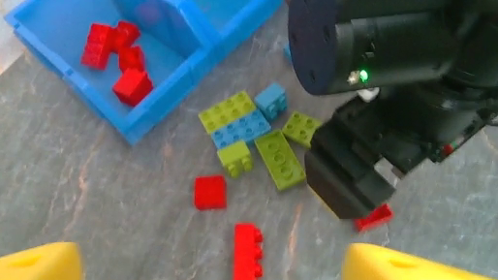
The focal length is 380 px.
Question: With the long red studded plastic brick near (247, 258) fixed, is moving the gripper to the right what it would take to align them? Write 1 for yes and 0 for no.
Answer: 1

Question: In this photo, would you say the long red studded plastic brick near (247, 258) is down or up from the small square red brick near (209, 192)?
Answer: Down.

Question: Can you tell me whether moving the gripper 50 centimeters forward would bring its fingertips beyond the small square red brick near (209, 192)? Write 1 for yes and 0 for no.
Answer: 1

